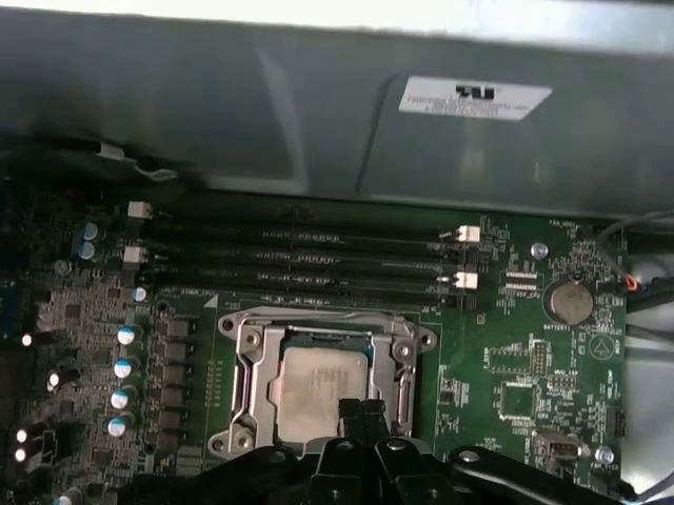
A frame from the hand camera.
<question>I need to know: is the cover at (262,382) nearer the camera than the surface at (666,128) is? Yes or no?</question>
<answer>No</answer>
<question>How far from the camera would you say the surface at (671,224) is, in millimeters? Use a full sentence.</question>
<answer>The surface at (671,224) sits 199 millimeters from the camera.</answer>
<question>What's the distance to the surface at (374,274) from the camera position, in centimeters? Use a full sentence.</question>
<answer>The distance between the lens and the surface at (374,274) is 19.8 centimeters.</answer>
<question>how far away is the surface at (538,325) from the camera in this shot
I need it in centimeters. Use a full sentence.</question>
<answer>In camera coordinates, the surface at (538,325) has a depth of 19.9 centimeters.</answer>
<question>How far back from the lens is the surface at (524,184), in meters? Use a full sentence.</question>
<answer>The surface at (524,184) sits 0.157 meters from the camera.</answer>
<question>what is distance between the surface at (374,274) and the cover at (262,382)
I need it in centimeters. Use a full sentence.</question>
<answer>The actual distance between the surface at (374,274) and the cover at (262,382) is close to 7.2 centimeters.</answer>
